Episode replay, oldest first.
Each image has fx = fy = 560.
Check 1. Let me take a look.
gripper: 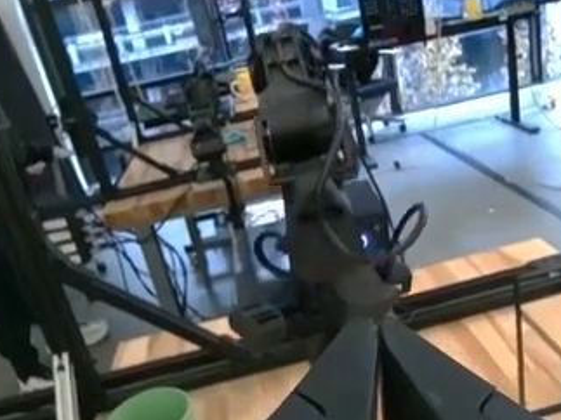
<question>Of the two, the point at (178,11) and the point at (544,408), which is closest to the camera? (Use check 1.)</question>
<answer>The point at (544,408)</answer>
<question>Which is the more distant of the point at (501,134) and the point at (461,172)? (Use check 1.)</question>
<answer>The point at (501,134)</answer>
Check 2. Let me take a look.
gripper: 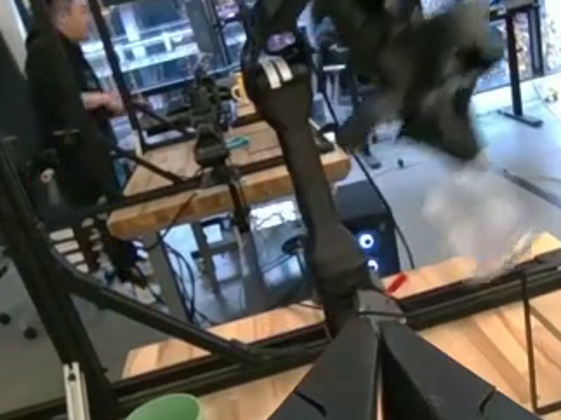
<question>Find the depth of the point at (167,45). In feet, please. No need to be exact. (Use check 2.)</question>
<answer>16 feet</answer>
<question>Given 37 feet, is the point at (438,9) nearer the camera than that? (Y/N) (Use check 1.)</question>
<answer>Y</answer>
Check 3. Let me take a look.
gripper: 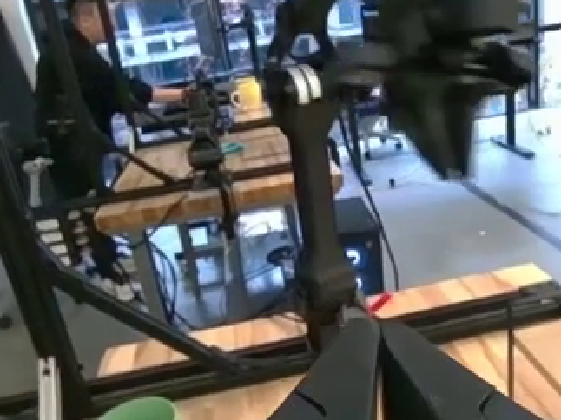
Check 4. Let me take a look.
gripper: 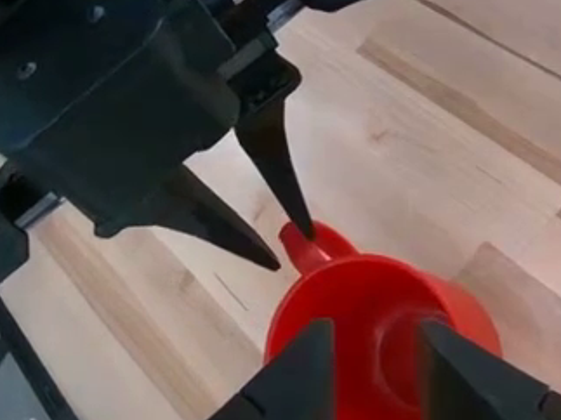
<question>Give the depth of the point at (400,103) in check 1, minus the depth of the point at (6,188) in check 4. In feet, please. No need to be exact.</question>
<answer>16 feet</answer>
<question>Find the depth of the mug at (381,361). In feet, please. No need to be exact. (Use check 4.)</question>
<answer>1 foot</answer>
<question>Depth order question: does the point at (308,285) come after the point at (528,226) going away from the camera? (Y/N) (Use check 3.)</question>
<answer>N</answer>
